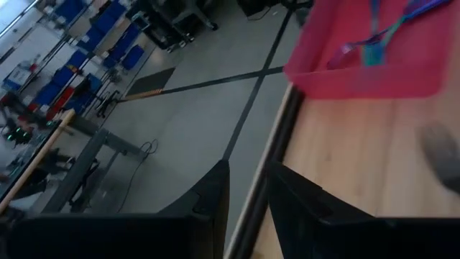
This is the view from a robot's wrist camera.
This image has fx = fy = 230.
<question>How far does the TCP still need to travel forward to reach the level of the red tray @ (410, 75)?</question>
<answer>The red tray @ (410, 75) is 15.9 cm ahead.</answer>
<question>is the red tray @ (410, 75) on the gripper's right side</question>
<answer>yes</answer>
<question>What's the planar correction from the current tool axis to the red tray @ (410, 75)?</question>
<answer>You'd move 18.3 cm right and 2.7 cm up.</answer>
